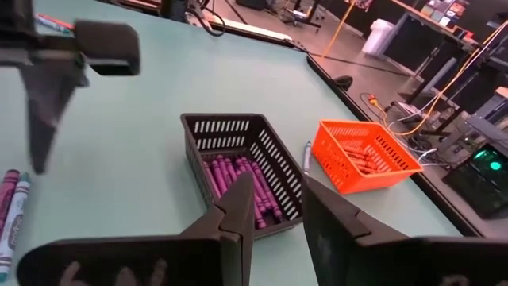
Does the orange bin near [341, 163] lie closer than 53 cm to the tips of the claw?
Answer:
Yep
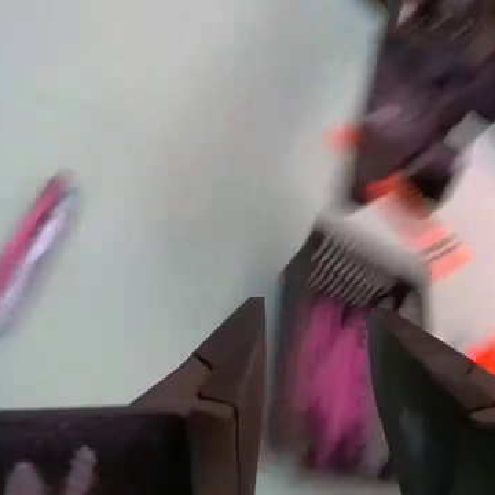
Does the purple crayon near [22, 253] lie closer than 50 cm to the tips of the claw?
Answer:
Yep
